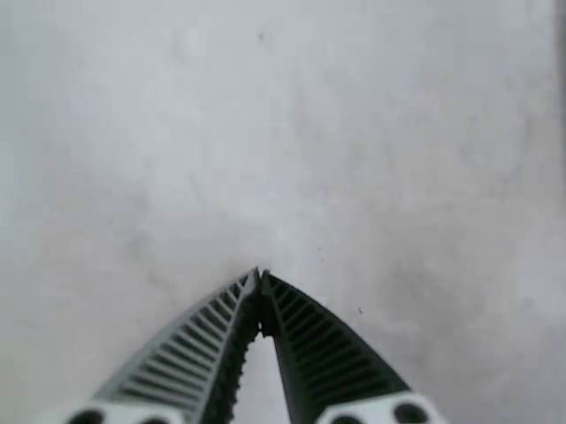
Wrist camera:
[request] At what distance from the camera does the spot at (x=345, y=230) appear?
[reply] That's 13.4 centimetres.
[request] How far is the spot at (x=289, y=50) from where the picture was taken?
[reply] 13.3 centimetres from the camera.
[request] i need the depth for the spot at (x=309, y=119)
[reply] The depth is 13.3 centimetres.
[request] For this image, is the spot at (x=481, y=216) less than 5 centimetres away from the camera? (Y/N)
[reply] N
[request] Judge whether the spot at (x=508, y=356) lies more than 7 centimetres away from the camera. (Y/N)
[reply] Y
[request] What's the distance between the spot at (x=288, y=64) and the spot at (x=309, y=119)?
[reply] Best guess: 1.9 centimetres.
